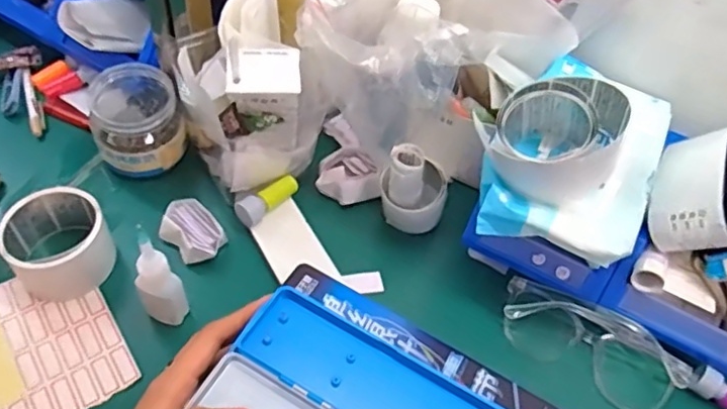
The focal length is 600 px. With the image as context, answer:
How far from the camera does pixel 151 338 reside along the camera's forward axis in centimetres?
48.4

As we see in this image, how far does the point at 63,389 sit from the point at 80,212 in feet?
0.490

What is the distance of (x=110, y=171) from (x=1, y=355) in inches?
7.52

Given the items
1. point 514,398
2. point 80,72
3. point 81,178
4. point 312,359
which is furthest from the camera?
point 80,72

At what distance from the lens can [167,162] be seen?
1.819ft

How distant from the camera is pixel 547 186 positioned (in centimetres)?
44.9

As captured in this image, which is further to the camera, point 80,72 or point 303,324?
point 80,72

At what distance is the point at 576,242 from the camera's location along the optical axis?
424mm

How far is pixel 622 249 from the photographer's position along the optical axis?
0.423 m

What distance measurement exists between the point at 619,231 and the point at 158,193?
39.7 centimetres

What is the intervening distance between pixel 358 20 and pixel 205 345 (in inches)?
12.62

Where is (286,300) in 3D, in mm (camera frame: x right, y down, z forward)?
(-49, 61, 387)

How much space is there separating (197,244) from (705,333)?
40.7cm

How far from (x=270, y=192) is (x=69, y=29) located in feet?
0.870

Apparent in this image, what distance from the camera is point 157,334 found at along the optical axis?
48.8 cm

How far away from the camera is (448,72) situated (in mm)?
488

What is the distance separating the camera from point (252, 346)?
0.368 m

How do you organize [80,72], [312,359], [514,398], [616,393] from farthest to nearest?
1. [80,72]
2. [616,393]
3. [514,398]
4. [312,359]

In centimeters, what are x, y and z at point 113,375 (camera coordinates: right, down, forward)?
(-18.8, 12.8, 45.5)

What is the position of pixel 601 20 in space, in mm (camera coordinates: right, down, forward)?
(196, -152, 498)

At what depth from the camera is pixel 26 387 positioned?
44.2cm

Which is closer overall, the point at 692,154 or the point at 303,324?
the point at 303,324

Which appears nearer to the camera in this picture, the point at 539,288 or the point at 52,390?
the point at 52,390
